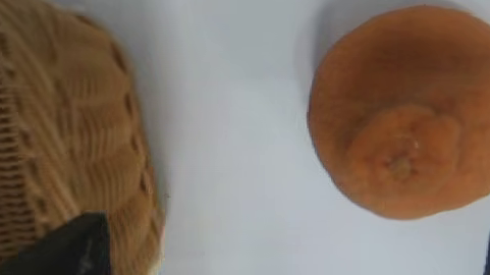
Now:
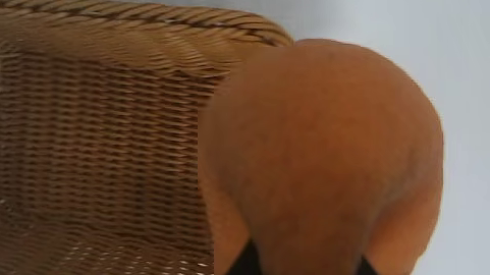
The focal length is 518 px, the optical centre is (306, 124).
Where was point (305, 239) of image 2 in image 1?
moved
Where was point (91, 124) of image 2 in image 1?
out of view
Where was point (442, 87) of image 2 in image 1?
out of view
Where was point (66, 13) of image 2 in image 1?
out of view
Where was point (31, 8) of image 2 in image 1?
out of view
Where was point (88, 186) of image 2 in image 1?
out of view
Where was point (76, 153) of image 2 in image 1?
out of view
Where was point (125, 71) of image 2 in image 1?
out of view
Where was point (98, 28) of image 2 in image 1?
out of view
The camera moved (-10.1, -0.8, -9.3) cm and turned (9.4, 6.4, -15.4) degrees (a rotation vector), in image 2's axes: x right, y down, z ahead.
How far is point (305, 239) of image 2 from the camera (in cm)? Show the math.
Same point in image 1: it moved, so can't triangulate
Depth ≈ 8.9 cm
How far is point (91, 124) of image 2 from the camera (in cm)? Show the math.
Same point in image 1: out of view, so can't triangulate
Depth ≈ 36.9 cm
